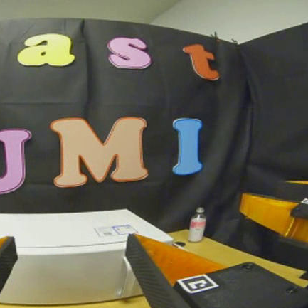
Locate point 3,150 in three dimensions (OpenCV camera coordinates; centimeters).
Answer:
(-50.0, -1.3, 63.6)

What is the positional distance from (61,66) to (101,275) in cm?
76.5

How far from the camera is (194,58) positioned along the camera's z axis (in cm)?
96.0

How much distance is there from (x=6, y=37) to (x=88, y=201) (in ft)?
2.625

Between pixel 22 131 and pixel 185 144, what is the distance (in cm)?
61.8

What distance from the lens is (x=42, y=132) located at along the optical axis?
0.689m

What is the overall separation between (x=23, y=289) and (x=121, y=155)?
578 millimetres

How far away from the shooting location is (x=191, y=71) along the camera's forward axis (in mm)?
945

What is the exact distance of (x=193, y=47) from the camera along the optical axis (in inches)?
38.09

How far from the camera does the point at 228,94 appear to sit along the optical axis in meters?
0.985

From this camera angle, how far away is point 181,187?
910 millimetres

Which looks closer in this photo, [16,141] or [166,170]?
[16,141]

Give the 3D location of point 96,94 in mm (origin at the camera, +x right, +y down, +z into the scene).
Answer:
(-195, -239, 761)

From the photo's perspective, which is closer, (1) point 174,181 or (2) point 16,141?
(2) point 16,141

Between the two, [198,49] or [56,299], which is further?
[198,49]

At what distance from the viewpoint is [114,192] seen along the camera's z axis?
0.793 m

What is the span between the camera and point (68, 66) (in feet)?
2.406
